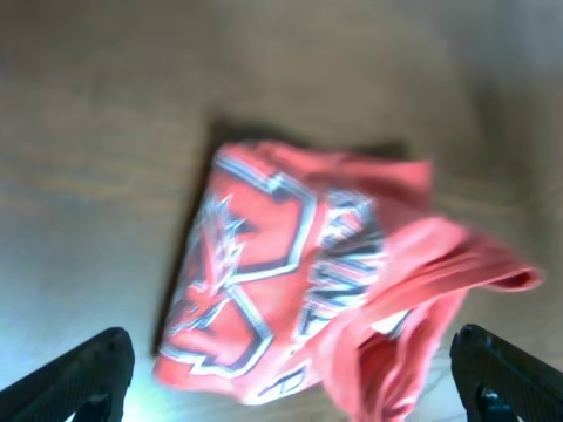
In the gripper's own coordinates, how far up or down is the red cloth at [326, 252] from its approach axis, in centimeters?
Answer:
Down 6.0cm
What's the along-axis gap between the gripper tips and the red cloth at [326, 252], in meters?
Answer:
Roughly 0.140m
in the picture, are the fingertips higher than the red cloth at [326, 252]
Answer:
No
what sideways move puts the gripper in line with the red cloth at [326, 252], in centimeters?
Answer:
Right 2.1cm
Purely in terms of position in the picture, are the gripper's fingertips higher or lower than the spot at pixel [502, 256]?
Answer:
Lower
